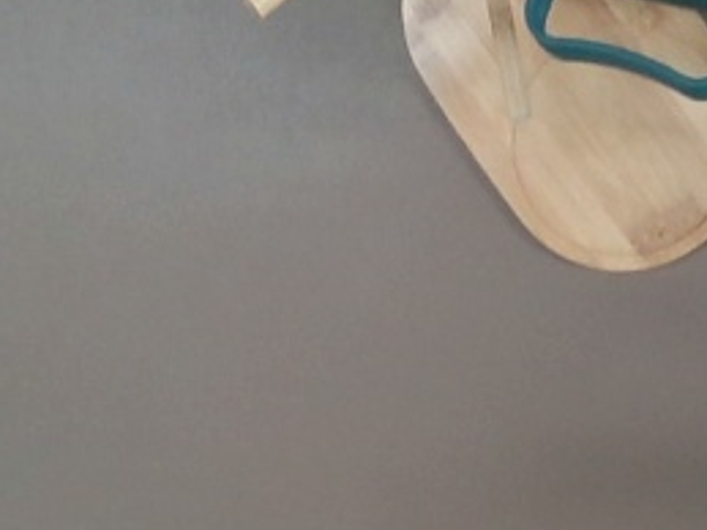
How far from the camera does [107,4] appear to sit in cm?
60.1

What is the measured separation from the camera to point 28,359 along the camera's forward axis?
24.63 inches

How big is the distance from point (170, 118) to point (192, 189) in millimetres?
40

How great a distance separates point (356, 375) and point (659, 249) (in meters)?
0.182

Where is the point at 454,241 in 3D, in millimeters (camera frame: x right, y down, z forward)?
(57, -12, 585)

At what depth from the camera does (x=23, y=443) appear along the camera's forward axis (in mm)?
631

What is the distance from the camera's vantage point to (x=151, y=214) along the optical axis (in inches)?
23.94

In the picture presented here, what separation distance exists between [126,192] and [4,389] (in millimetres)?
137

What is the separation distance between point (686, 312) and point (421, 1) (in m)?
0.219

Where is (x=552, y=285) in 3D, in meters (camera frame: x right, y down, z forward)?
(0.111, 0.012, 0.579)

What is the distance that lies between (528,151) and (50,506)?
1.131 ft

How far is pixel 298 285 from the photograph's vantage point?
600 millimetres

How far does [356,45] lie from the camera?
1.916 ft

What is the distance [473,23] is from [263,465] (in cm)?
27.2

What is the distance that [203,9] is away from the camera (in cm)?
59.4

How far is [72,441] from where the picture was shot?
62.6cm

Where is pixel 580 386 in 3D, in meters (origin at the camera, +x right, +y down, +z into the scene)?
(0.127, 0.068, 0.582)

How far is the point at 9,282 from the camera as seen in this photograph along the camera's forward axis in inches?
24.53
